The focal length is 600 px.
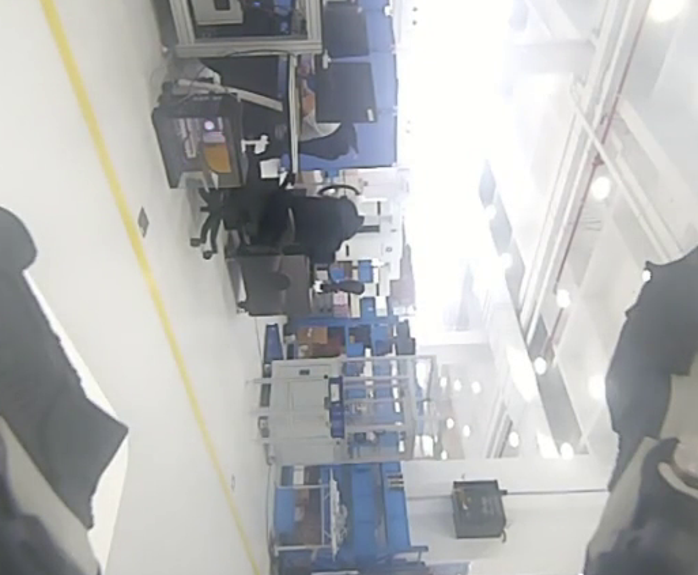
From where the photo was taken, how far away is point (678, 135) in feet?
23.345

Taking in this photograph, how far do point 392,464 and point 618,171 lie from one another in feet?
15.551

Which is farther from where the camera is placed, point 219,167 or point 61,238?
point 219,167

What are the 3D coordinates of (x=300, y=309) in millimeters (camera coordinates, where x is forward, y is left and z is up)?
(5351, 436, -167)

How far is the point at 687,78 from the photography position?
6.770 meters

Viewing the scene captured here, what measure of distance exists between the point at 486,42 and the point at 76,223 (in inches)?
261.14

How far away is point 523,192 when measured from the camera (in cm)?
873.7

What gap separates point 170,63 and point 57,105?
139.8 cm

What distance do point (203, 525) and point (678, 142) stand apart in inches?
261.35

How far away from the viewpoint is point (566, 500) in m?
8.360

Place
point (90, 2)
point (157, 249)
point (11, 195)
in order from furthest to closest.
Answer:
point (157, 249) > point (90, 2) > point (11, 195)

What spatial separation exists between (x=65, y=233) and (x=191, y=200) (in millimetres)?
1687

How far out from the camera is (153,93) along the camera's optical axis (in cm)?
309.7

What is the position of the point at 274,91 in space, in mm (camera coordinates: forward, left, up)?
(3492, 443, 1166)

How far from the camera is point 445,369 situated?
852.5 cm

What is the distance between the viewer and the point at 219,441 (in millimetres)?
4550

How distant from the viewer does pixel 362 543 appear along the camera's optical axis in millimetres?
7379

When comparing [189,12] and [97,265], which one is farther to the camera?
[189,12]

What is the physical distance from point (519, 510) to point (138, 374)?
6.703 meters

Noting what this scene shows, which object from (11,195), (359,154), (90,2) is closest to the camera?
(11,195)

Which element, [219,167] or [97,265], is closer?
[97,265]

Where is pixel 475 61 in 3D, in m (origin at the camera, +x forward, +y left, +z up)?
(7.494, -1.595, 2.886)

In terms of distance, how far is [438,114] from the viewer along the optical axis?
742.6 cm
